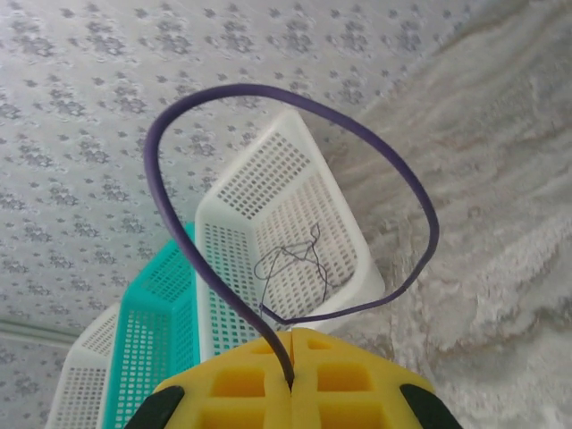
The spot at 433,379 is at a depth of 33.6 centimeters.
In this photo, of the spot at 538,52 and the spot at 276,384, the more distant one is the spot at 538,52.
The spot at 519,41 has a depth from the camera of 42.5 centimeters.
Relative to the camera, the spot at 515,371 sits at a depth of 29.4 centimeters.
Going straight from the spot at 515,371 to the spot at 130,407 covers 57.8 centimeters.
The camera is separated from the spot at 37,180 by 58.0 centimeters.
The spot at 130,407 sits 58.5 centimeters from the camera.
